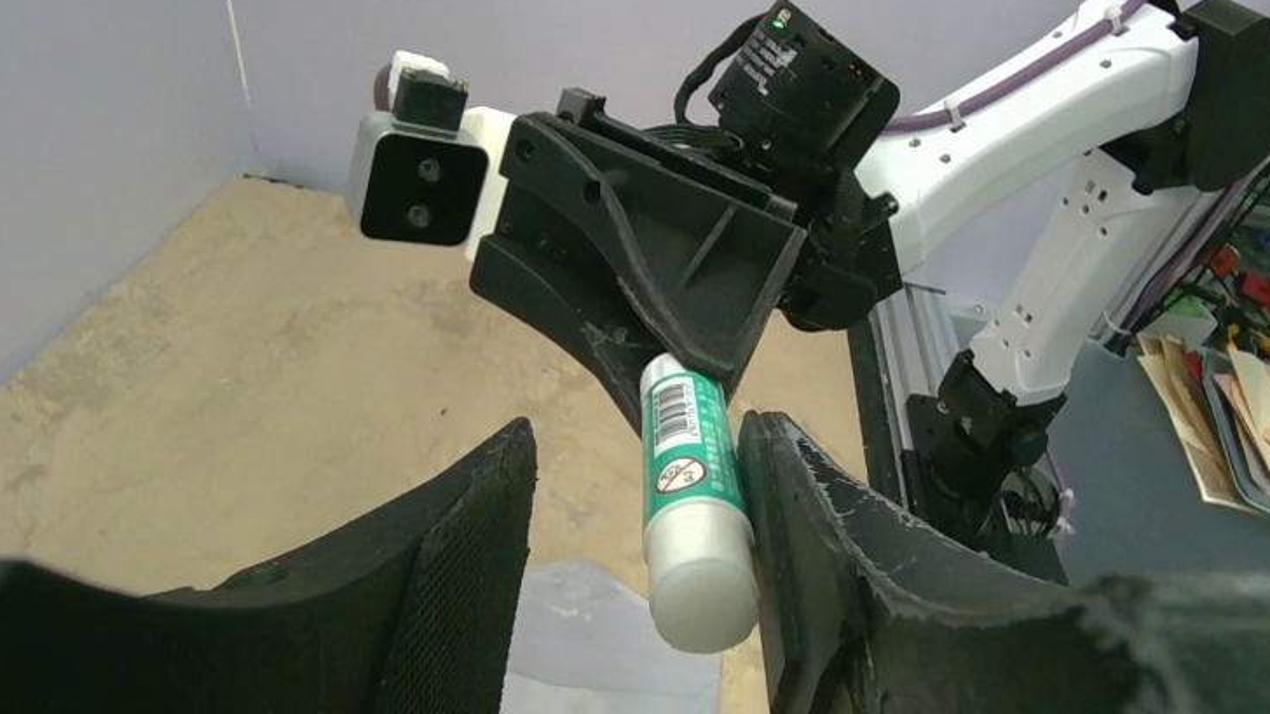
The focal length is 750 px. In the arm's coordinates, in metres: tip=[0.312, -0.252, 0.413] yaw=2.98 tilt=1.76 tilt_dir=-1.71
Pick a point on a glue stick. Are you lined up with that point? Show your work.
Glue stick: pixel (691, 487)
Going straight down, the gripper lands at: (650, 430)
Error right in the image: about 0.007 m
Error up in the image: about -0.020 m
Image right, in the arm's axes = (cos(yaw), sin(yaw)) = (cos(2.98), sin(2.98)) = (-0.987, 0.161)
Image up, in the arm's axes = (-sin(yaw), cos(yaw)) = (-0.161, -0.987)
Move = error right * image right + error up * image up = 0.007 * (-0.987, 0.161) + (-0.020) * (-0.161, -0.987) = (-0.004, 0.021) m
Goal = tip + move = (0.312, -0.252) + (-0.004, 0.021) = (0.308, -0.231) m
Length of the move = sqrt((-0.004)^2 + 0.021^2) = 0.021 m
Lined up (within 0.02 m)? 0.021 >= 0.02, so no
